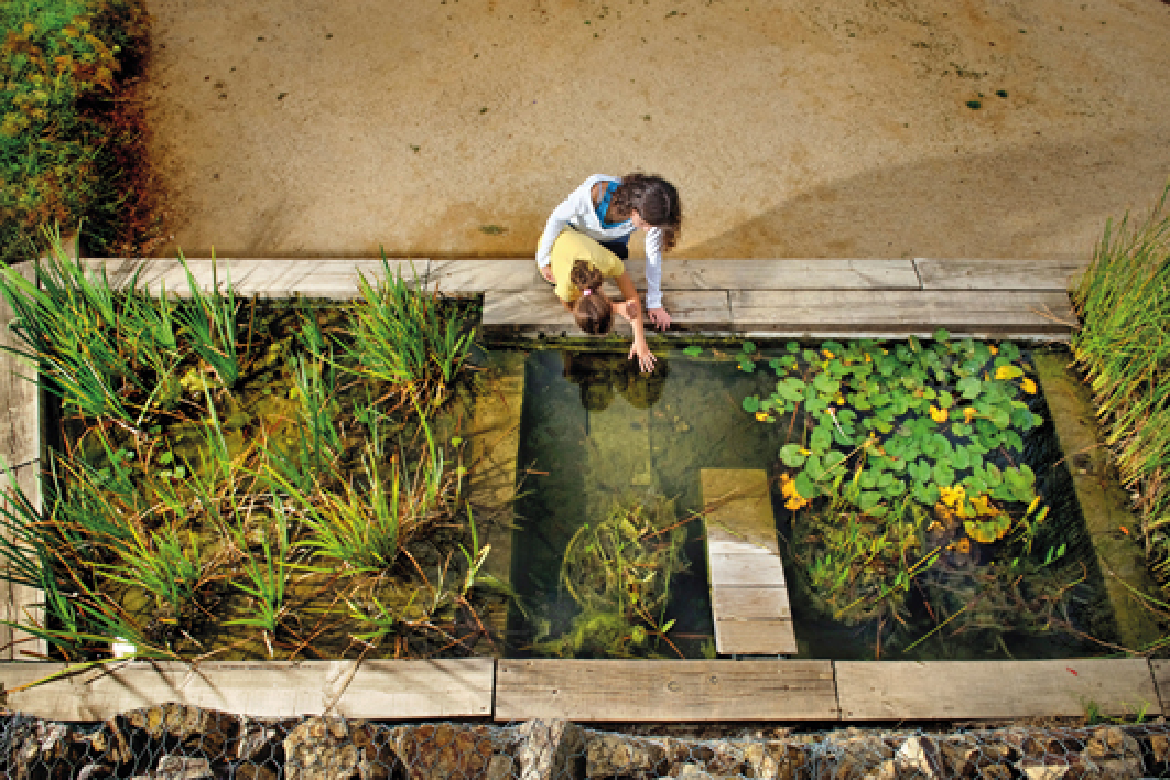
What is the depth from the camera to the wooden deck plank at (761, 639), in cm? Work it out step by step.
Edges: (714, 637), (794, 636)
Actual size across the view ≈ 24.8 cm
Size in pixels = √((794 - 714)² + (637 - 636)²) = 80 px
Focal length ≈ 630 px
Distance = focal length × actual size / size in pixels = 630 × 24.8 / 80 = 195.3 cm
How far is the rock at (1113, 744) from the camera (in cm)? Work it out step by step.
Edges: (1085, 748), (1140, 748)
Actual size across the view ≈ 14.6 cm
Size in pixels = 1140 - 1085 = 55 px
Distance = focal length × actual size / size in pixels = 630 × 14.6 / 55 = 167.2 cm
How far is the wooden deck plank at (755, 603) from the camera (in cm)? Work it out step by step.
Edges: (711, 603), (789, 603)
Actual size across the view ≈ 24.8 cm
Size in pixels = 789 - 711 = 78 px
Distance = focal length × actual size / size in pixels = 630 × 24.8 / 78 = 200.3 cm
